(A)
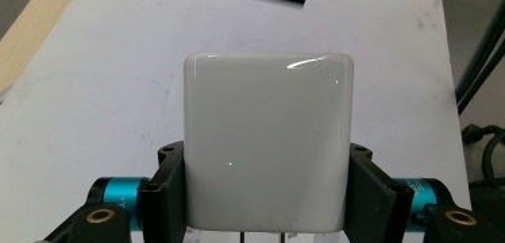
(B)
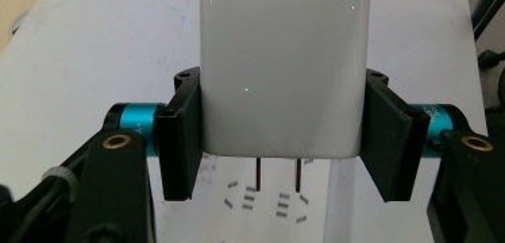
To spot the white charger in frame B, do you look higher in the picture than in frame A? Yes.
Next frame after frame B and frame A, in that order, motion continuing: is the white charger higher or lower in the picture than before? Lower.
